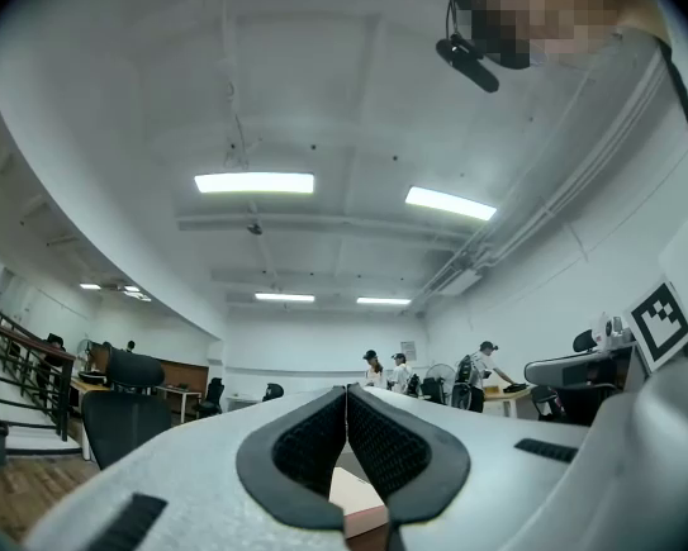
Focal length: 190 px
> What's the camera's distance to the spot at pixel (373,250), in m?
Seen from the camera, the spot at pixel (373,250) lies at a depth of 3.685 m.
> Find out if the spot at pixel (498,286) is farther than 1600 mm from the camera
Yep.
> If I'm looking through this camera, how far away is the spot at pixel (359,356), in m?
In camera coordinates, the spot at pixel (359,356) has a depth of 4.690 m.
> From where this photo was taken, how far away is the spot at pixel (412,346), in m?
From the viewpoint of this photo, the spot at pixel (412,346) is 4.992 m away.
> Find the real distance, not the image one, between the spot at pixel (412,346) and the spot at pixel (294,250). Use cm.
Going straight from the spot at pixel (412,346) to the spot at pixel (294,250) covers 402.8 cm.
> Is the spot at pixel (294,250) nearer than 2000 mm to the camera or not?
Nope.
